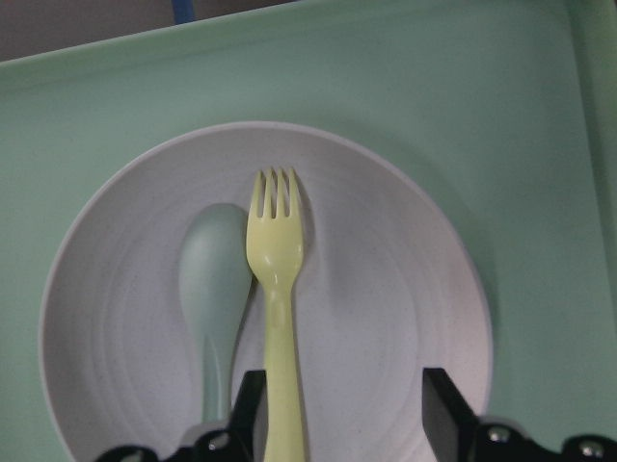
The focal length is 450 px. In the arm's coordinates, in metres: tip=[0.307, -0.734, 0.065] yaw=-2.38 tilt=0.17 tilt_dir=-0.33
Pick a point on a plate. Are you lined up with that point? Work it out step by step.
Plate: at (390, 303)
Where the gripper would land: (345, 358)
Gap right in the picture ~ 0.022 m
Gap up in the picture ~ 0.026 m
Picture right, in the arm's axes = (cos(yaw), sin(yaw)) = (cos(-2.38), sin(-2.38)) = (-0.724, -0.690)
Picture up, in the arm's axes = (-sin(yaw), cos(yaw)) = (0.690, -0.724)
Move = gap right * picture right + gap up * picture up = 0.022 * (-0.724, -0.690) + 0.026 * (0.690, -0.724) = (0.002, -0.034) m
Goal = tip + move = (0.307, -0.734) + (0.002, -0.034) = (0.309, -0.768) m
Distance to move = sqrt(0.002**2 + (-0.034)**2) = 0.034 m
Lined up (within 0.02 m)? 0.034 >= 0.02, so no
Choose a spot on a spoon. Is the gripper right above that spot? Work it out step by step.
Spoon: at (215, 273)
Where the gripper would land: (345, 358)
Gap right in the picture ~ -0.057 m
Gap up in the picture ~ 0.042 m
Picture right, in the arm's axes = (cos(yaw), sin(yaw)) = (cos(-2.38), sin(-2.38)) = (-0.724, -0.690)
Picture up, in the arm's axes = (-sin(yaw), cos(yaw)) = (0.690, -0.724)
Move = gap right * picture right + gap up * picture up = -0.057 * (-0.724, -0.690) + 0.042 * (0.690, -0.724) = (0.070, 0.009) m
Goal = tip + move = (0.307, -0.734) + (0.070, 0.009) = (0.377, -0.725) m
Distance to move = sqrt(0.070**2 + 0.009**2) = 0.071 m
Lined up (within 0.02 m)? 0.071 >= 0.02, so no
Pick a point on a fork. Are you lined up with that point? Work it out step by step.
Fork: at (275, 249)
Where the gripper would land: (345, 358)
Gap right in the picture ~ -0.030 m
Gap up in the picture ~ 0.052 m
Picture right, in the arm's axes = (cos(yaw), sin(yaw)) = (cos(-2.38), sin(-2.38)) = (-0.724, -0.690)
Picture up, in the arm's axes = (-sin(yaw), cos(yaw)) = (0.690, -0.724)
Move = gap right * picture right + gap up * picture up = -0.030 * (-0.724, -0.690) + 0.052 * (0.690, -0.724) = (0.058, -0.017) m
Goal = tip + move = (0.307, -0.734) + (0.058, -0.017) = (0.365, -0.751) m
Distance to move = sqrt(0.058**2 + (-0.017)**2) = 0.060 m
Lined up (within 0.02 m)? 0.060 >= 0.02, so no
